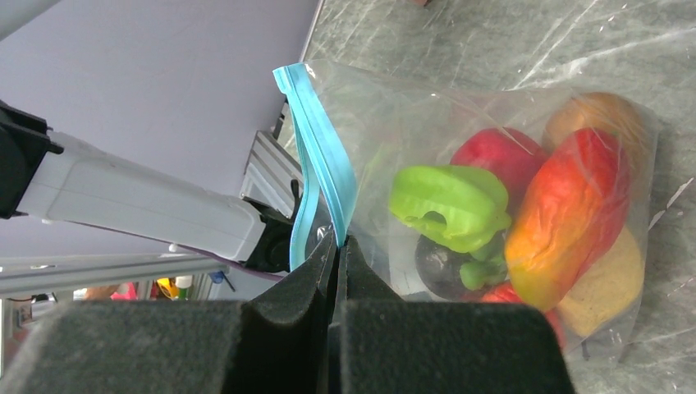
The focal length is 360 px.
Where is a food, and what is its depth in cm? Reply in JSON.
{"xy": [574, 209], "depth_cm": 19.5}
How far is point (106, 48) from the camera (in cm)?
47.8
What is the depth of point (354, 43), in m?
0.497
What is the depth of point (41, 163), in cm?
26.8
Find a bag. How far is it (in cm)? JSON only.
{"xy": [484, 186], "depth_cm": 22.0}
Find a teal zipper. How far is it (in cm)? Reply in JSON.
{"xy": [318, 133], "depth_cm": 14.6}
